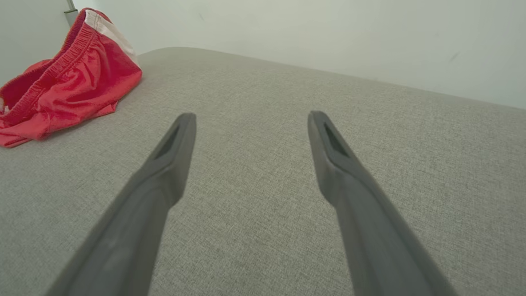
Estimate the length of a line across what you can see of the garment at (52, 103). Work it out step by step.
Actual span ≈ 20.1 cm
Endpoints: (8, 147), (122, 36)
Span in the image = √((122 − 8)² + (147 − 36)²) = 159 px
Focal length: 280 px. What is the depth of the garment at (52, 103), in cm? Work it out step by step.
Depth = focal length × actual span ÷ span in the image = 280 × 20.1 ÷ 159 = 35.4 cm
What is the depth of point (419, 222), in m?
0.19
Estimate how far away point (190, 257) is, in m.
0.19
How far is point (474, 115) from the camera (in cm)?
30.6
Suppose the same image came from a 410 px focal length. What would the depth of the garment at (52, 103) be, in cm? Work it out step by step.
Depth = focal length × actual span ÷ span in the image = 410 × 20.1 ÷ 159 = 51.8 cm
